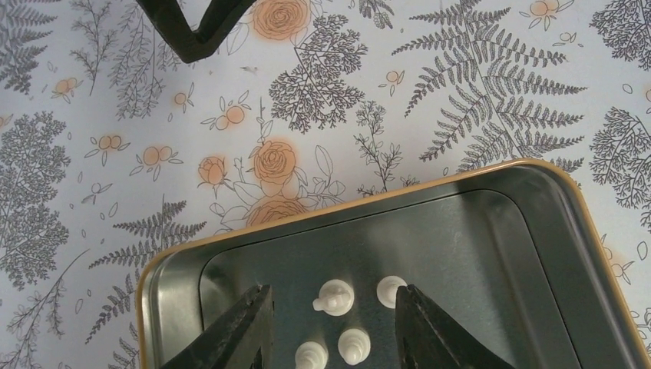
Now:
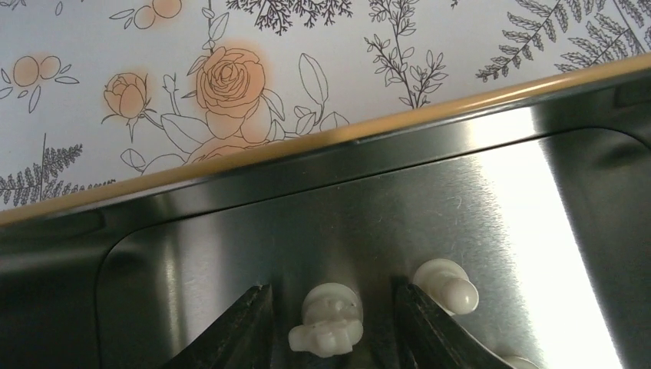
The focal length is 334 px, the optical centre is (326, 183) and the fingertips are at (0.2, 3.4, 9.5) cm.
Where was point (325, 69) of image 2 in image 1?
[331, 155]
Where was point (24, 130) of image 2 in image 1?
[151, 191]
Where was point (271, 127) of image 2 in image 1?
[299, 189]
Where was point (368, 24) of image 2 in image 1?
[356, 127]
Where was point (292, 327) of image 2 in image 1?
[314, 300]
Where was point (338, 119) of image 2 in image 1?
[338, 184]
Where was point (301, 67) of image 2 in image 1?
[316, 153]
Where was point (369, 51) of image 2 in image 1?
[356, 144]
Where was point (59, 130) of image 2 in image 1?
[172, 191]
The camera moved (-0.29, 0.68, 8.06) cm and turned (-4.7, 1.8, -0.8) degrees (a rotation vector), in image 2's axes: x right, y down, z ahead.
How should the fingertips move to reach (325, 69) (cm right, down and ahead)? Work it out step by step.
Match in image 1: (331, 155)
Lens distortion: small
With the camera's turn undone = (331, 155) rotated by (4.7, -1.8, 0.8) degrees = (321, 127)
Parallax in y = 127 − 69 = 58 px
Pixels from centre = 127 − 183 = -56 px
Depth = (focal length × move down − pixels from centre × move ahead) / parallax = (334 × 0.68 − (-56) × 8.06) / 58 = (227.12 − (-451.36)) / 58 = 678.48 / 58 = 11.7 cm
Right of the camera = (x − centre x) × depth / focal length = (325 − 326) × 11.7 / 334 = 0.0 cm
Down from the camera = (y − centre y) × depth / focal length = (69 − 183) × 11.7 / 334 = -4.0 cm
From the fingertips = (right, down, depth) − fingertips = (0.0, -4.0, 11.7) − (0.2, 3.4, 9.5) = (-0.2, -7.4, 2.2) cm
Would closing now pinch that exact spot? no
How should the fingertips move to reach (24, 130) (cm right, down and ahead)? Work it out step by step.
Match in image 1: (151, 191)
Lens distortion: small
With the camera's turn undone = (151, 191) rotated by (4.7, -1.8, 0.8) degrees = (137, 161)
Parallax in x = 137 − 24 = 113 px
Pixels from centre = 137 − 326 = -189 px
Depth = (focal length × move right − pixels from centre × move ahead) / parallax = (334 × (-0.29) − (-189) × 8.06) / 113 = (-96.86 − (-1523.34)) / 113 = 1426.48 / 113 = 12.6 cm
Right of the camera ≈ -11.6 cm
Down from the camera ≈ -2.0 cm
From the fingertips = (right, down, depth) − fingertips = (-11.6, -2.0, 12.6) − (0.2, 3.4, 9.5) = (-11.8, -5.4, 3.1) cm
Would closing now pinch that exact spot? no
